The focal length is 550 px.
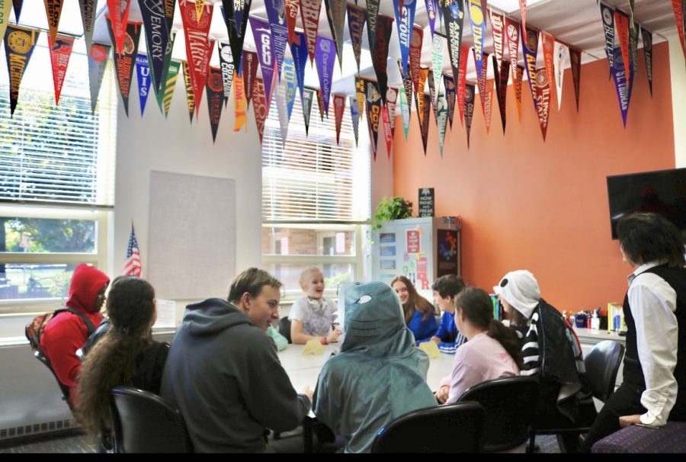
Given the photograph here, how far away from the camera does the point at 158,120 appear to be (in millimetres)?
5039

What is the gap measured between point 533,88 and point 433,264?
197 centimetres

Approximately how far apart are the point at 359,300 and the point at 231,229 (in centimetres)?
374

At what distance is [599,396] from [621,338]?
1.71m

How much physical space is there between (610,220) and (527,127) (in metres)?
1.30

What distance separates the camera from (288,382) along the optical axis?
5.95 ft

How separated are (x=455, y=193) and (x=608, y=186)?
1740 millimetres

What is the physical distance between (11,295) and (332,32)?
337 centimetres

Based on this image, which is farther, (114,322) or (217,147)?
(217,147)

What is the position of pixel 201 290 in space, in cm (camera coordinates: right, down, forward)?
(-133, 56, 521)

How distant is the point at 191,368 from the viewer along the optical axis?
173 centimetres

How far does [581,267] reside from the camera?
5078 mm

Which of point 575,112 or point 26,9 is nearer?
point 26,9

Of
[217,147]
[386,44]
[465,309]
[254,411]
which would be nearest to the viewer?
[254,411]

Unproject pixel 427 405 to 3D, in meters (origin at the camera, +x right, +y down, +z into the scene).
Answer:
(0.27, 0.57, 1.79)

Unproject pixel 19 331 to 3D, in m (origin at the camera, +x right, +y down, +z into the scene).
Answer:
(-2.57, 0.79, 4.38)

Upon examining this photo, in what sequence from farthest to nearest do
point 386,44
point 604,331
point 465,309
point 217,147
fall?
1. point 217,147
2. point 604,331
3. point 386,44
4. point 465,309

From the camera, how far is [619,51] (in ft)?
15.1

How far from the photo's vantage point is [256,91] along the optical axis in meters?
5.04

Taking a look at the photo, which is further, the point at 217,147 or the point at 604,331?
the point at 217,147

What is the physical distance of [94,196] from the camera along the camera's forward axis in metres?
4.76

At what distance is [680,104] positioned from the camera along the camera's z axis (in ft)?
14.7

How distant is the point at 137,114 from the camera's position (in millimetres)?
4922
